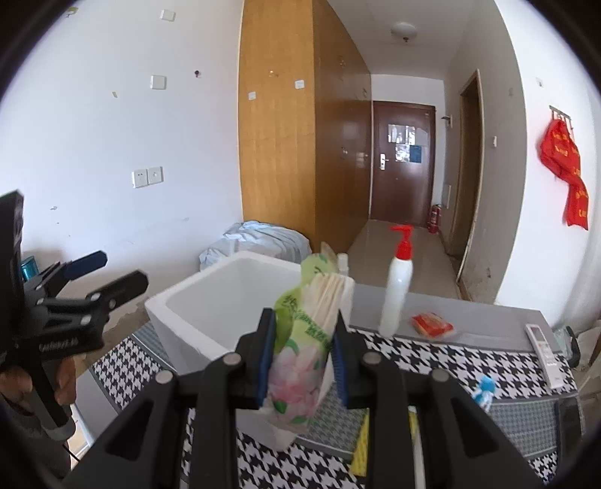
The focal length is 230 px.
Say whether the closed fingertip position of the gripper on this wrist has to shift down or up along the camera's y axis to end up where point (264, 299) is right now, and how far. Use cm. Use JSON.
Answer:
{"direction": "down", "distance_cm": 2.6}

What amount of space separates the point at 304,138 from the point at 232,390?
56.97 inches

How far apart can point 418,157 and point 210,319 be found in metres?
3.77

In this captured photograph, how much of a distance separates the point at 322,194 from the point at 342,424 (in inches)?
56.65

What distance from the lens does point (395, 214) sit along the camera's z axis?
3565 millimetres

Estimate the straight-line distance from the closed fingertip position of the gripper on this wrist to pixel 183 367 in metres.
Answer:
0.18

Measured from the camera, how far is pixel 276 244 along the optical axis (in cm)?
138.5

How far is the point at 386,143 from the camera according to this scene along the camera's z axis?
125.33 inches

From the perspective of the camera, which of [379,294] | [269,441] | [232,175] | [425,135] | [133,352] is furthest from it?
[425,135]

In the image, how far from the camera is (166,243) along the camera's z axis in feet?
3.70

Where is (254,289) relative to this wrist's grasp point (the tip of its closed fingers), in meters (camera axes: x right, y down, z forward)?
(-0.069, 0.011, 0.198)

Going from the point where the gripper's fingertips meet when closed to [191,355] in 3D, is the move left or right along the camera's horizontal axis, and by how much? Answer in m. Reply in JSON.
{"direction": "left", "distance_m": 0.099}

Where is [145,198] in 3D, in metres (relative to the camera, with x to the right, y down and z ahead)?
(-0.787, -0.290, 0.942)

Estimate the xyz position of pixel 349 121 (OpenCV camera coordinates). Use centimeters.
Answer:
(47.1, -129.7, 192.3)

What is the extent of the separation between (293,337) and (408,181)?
150.65 inches

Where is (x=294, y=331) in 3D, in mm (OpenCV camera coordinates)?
(-3, 32, 93)

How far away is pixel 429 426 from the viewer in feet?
0.16

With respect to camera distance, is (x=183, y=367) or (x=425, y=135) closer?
(x=183, y=367)

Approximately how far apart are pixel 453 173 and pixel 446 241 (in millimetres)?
902

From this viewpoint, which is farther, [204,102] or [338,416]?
[204,102]

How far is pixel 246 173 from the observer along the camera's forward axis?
5.120 ft

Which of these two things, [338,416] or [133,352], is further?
[133,352]

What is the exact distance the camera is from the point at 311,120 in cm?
122.7

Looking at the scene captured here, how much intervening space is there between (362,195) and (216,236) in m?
2.14

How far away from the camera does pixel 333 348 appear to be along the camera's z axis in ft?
0.31

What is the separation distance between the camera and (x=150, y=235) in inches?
40.05

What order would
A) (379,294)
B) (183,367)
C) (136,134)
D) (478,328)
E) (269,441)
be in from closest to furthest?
1. (269,441)
2. (183,367)
3. (478,328)
4. (379,294)
5. (136,134)
